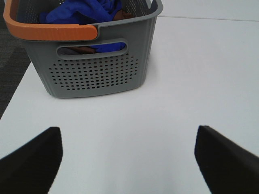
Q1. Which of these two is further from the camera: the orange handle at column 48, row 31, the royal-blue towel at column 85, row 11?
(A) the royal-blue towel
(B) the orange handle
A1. A

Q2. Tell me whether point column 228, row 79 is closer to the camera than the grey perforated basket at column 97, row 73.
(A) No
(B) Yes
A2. A

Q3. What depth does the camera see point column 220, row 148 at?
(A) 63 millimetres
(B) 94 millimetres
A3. B

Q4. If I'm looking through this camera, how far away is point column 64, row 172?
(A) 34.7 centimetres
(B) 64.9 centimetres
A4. A

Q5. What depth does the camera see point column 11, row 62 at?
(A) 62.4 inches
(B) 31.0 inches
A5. A

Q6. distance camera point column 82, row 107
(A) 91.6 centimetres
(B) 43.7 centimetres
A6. B

